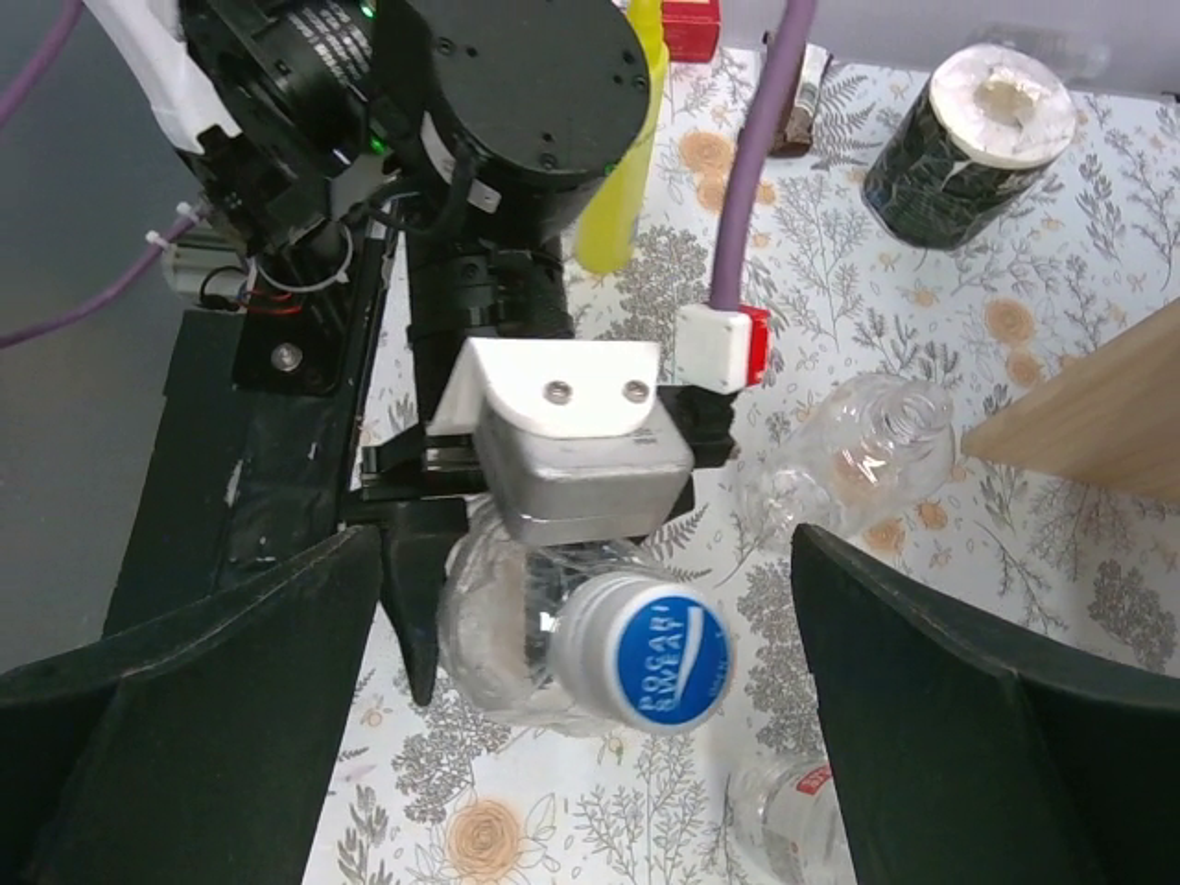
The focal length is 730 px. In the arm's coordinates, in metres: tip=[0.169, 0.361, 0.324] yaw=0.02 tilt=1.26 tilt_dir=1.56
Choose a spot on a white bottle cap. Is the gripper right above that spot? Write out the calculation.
White bottle cap: at (640, 653)
Where the gripper would land: (576, 568)
Offset right in the image ~ 0.012 m
Offset up in the image ~ -0.022 m
Image right, in the arm's axes = (cos(yaw), sin(yaw)) = (cos(0.02), sin(0.02)) = (1.000, 0.020)
Image up, in the arm's axes = (-sin(yaw), cos(yaw)) = (-0.020, 1.000)
Move = offset right * image right + offset up * image up = 0.012 * (1.000, 0.020) + (-0.022) * (-0.020, 1.000) = (0.012, -0.022) m
Goal = tip + move = (0.169, 0.361) + (0.012, -0.022) = (0.181, 0.339) m
Distance to move = sqrt(0.012**2 + (-0.022)**2) = 0.025 m
Lined up (within 0.02 m)? 0.025 >= 0.02, so no
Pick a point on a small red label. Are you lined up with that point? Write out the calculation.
Small red label: at (814, 782)
Where the gripper would land: (576, 568)
Offset right in the image ~ 0.124 m
Offset up in the image ~ -0.053 m
Image right, in the arm's axes = (cos(yaw), sin(yaw)) = (cos(0.02), sin(0.02)) = (1.000, 0.020)
Image up, in the arm's axes = (-sin(yaw), cos(yaw)) = (-0.020, 1.000)
Move = offset right * image right + offset up * image up = 0.124 * (1.000, 0.020) + (-0.053) * (-0.020, 1.000) = (0.125, -0.051) m
Goal = tip + move = (0.169, 0.361) + (0.125, -0.051) = (0.294, 0.310) m
Distance to move = sqrt(0.125**2 + (-0.051)**2) = 0.135 m
Lined up (within 0.02 m)? 0.135 >= 0.02, so no
